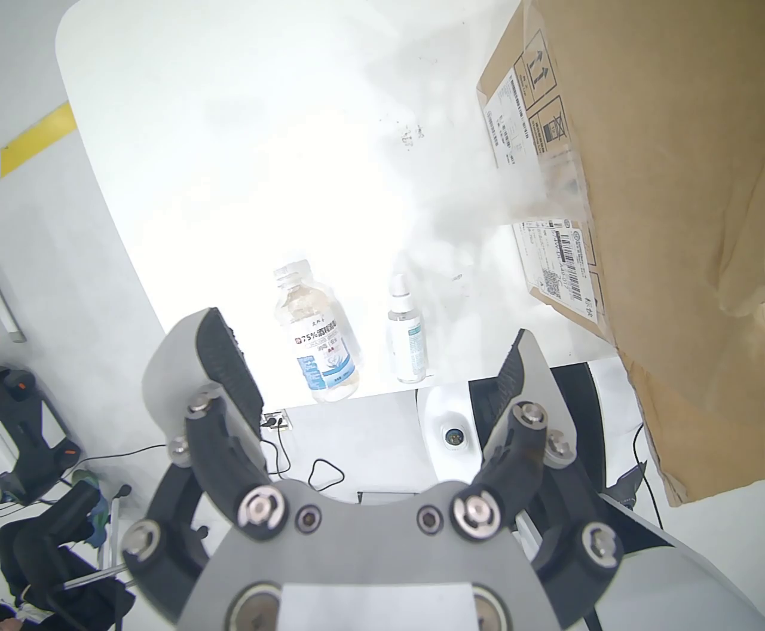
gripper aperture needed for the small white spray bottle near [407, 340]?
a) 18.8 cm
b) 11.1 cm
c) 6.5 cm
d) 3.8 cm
d) 3.8 cm
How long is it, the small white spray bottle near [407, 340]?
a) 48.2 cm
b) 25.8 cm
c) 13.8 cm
c) 13.8 cm
